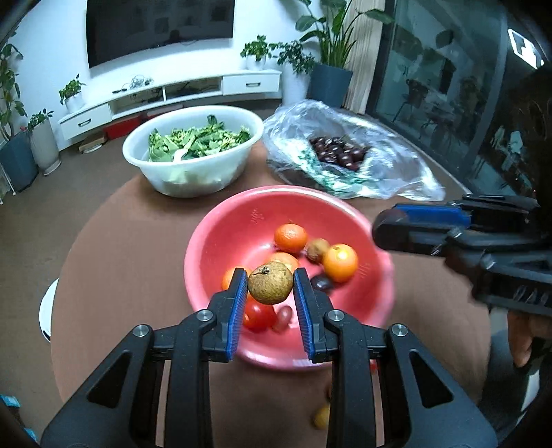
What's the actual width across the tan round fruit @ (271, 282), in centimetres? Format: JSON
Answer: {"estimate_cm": 2.5}
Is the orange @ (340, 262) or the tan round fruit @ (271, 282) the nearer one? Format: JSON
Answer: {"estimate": "tan round fruit"}
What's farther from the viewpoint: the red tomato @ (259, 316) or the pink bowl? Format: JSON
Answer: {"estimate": "pink bowl"}
